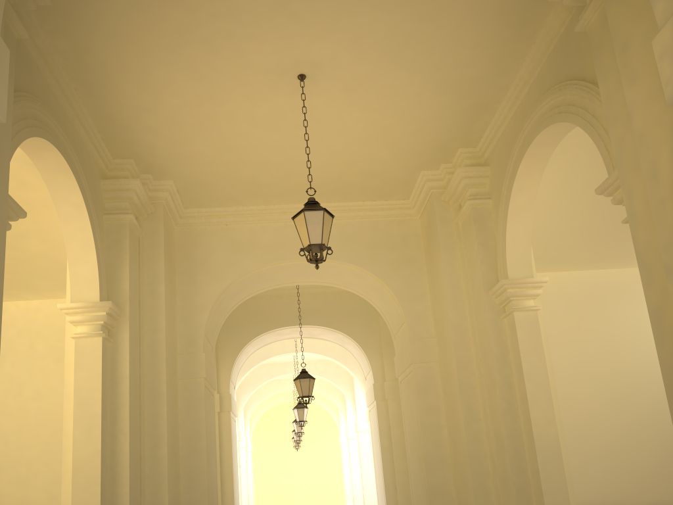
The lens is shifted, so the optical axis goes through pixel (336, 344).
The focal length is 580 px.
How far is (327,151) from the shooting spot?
8815 mm

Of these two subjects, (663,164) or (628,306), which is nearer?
(663,164)

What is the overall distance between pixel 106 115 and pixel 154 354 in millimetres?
3381

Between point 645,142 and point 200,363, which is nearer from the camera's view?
point 645,142

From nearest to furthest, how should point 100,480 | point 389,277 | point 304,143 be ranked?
point 100,480, point 304,143, point 389,277

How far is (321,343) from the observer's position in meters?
20.1

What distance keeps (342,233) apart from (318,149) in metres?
2.07

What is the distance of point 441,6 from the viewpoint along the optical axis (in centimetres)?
626

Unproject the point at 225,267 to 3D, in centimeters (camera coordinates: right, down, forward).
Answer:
(-197, -137, 1022)

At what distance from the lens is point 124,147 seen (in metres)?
8.27

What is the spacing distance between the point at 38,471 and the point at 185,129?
9.39m

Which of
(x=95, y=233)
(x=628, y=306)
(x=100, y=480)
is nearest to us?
(x=100, y=480)

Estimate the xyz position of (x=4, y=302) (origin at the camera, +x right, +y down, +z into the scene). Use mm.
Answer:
(-8240, -1047, 14275)

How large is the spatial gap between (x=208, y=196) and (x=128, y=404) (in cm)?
398

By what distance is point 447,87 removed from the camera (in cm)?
757

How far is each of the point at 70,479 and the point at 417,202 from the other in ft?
23.4

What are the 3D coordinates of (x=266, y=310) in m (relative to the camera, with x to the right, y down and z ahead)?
(-1.79, -0.88, 14.76)

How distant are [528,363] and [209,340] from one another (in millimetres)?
5648

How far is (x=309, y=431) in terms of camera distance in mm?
36109

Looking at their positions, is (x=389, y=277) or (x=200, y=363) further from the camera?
(x=389, y=277)

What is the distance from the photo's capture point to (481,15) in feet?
21.1

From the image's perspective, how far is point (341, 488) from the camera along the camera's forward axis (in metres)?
35.4

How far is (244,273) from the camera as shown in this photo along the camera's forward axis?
33.6ft
